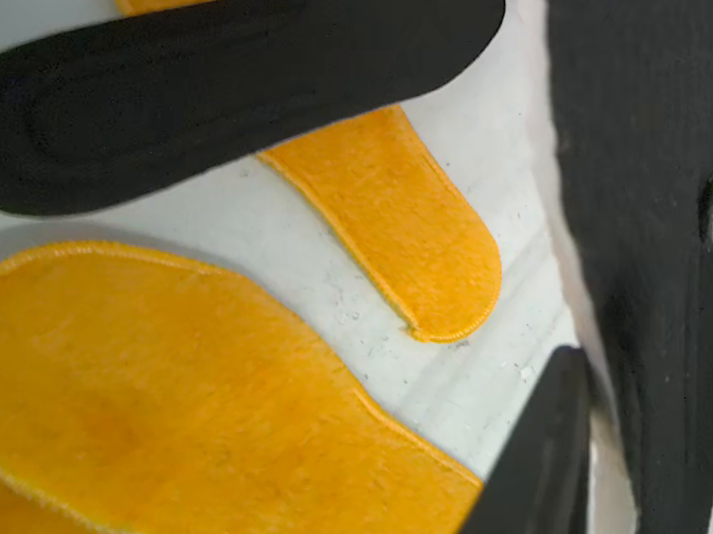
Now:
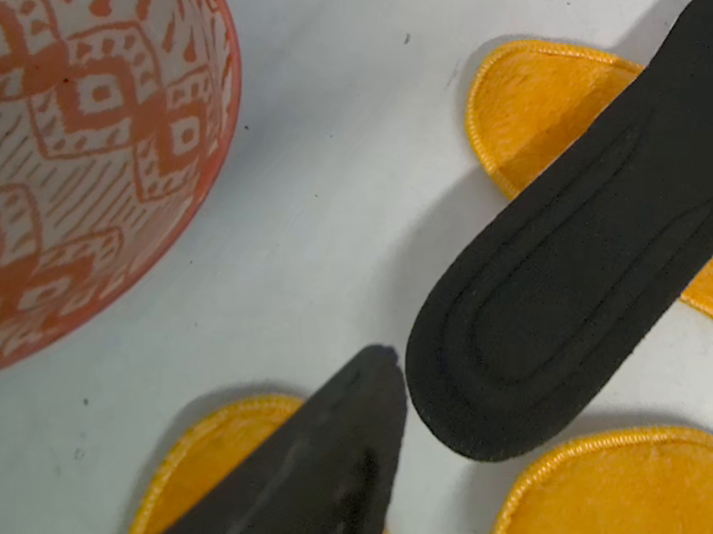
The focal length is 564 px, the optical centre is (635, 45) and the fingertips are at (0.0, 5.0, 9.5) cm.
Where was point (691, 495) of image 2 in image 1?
[219, 323]
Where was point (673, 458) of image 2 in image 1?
[212, 287]
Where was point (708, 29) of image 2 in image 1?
out of view
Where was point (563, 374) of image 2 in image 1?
[116, 170]
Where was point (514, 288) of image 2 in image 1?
[99, 83]
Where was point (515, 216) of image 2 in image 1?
[129, 30]
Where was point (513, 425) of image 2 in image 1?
[40, 191]
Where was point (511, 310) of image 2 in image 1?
[86, 99]
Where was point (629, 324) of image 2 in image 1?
[205, 154]
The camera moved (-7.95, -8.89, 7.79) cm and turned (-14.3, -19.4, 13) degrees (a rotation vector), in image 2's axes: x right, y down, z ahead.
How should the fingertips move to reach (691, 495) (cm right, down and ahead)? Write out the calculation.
Same point in image 1: (219, 323)
Lens distortion: small
Corrected for the turn = (219, 323) rotated by (14.3, 19.4, -13) degrees = (524, 186)
Shift in y = 186 - 495 = -309 px
Pixels from centre = 186 - 45 = 141 px
Depth = (focal length * move down - pixels from centre * move ahead) / shift = (564 * (-8.89) - 141 * 7.79) / (-309) = (-5013.96 - 1098.39) / (-309) = -6112.35 / (-309) = 19.8 cm
Right of the camera ~ 1.9 cm
Down from the camera ~ 14.8 cm
From the fingertips = (right, down, depth) - fingertips = (1.9, 14.8, 19.8) - (0.0, 5.0, 9.5) = (1.9, 9.8, 10.3) cm
Would the fingertips close on that exact spot? no
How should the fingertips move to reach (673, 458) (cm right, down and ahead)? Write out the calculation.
Same point in image 1: (212, 287)
Lens distortion: small
Corrected for the turn = (212, 287) rotated by (14.3, 19.4, -13) degrees = (510, 161)
Shift in y = 161 - 458 = -297 px
Pixels from centre = 161 - 45 = 116 px
Depth = (focal length * move down - pixels from centre * move ahead) / shift = (564 * (-8.89) - 116 * 7.79) / (-297) = (-5013.96 - 903.64) / (-297) = -5917.6 / (-297) = 19.9 cm
Right of the camera ~ 1.3 cm
Down from the camera ~ 13.7 cm
From the fingertips = (right, down, depth) - fingertips = (1.3, 13.7, 19.9) - (0.0, 5.0, 9.5) = (1.3, 8.7, 10.4) cm
Would the fingertips close on that exact spot? no
